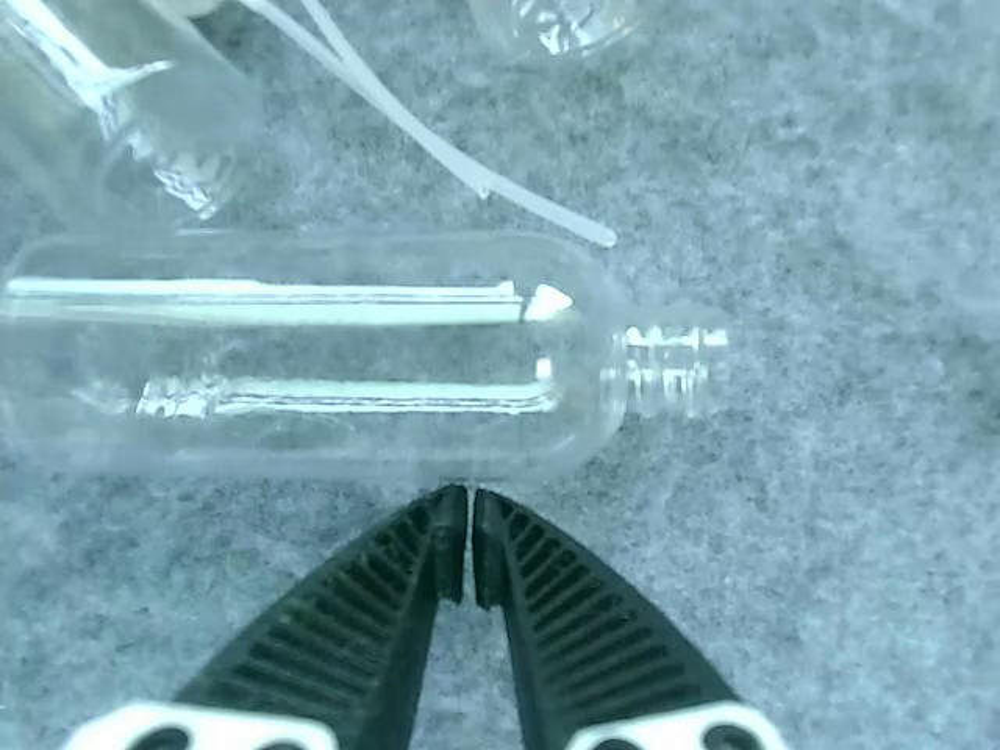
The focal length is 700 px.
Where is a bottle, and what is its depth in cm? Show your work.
Position in the image: (203, 352)
Edges: (364, 239), (364, 475)
Size in the image = 475 - 239 = 236 px
True size ~ 4.7 cm
Distance from the camera = focal length * true size / size in the image = 700 * 4.7 / 236 = 13.9 cm
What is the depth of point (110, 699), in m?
0.132
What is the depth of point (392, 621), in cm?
9.3
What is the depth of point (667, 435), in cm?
13.5
